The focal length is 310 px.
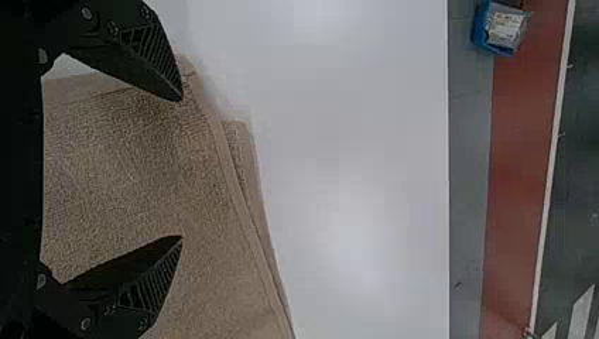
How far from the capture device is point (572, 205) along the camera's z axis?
110.43 inches

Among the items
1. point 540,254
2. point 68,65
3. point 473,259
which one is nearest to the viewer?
point 68,65

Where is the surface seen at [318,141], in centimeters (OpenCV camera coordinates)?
(1.7, -2.4, 27.7)

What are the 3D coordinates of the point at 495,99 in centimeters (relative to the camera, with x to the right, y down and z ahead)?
(117.7, -41.4, 182.7)

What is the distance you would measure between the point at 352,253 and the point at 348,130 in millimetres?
132

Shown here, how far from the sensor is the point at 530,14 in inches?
60.70

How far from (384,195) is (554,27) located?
2.517m

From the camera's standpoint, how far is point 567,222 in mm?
2818

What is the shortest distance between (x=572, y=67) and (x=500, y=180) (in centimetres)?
110.8

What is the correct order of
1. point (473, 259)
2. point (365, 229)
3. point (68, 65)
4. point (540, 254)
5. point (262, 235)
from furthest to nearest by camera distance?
point (540, 254) → point (473, 259) → point (365, 229) → point (262, 235) → point (68, 65)

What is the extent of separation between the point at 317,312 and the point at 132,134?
24.5cm

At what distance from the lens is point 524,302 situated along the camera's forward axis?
8.797ft

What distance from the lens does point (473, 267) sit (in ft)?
6.876

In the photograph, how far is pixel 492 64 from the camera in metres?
1.739

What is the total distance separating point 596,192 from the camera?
3060mm

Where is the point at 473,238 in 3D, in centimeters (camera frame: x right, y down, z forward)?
(115.4, 46.2, 201.2)

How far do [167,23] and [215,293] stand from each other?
20.6 cm

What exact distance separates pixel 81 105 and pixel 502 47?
196.3cm

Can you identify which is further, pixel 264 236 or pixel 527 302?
pixel 527 302

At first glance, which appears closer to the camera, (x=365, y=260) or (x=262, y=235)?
(x=262, y=235)

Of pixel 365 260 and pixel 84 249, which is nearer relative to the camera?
pixel 84 249

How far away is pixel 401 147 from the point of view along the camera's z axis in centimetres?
33.1

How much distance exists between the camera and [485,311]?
2.319 meters
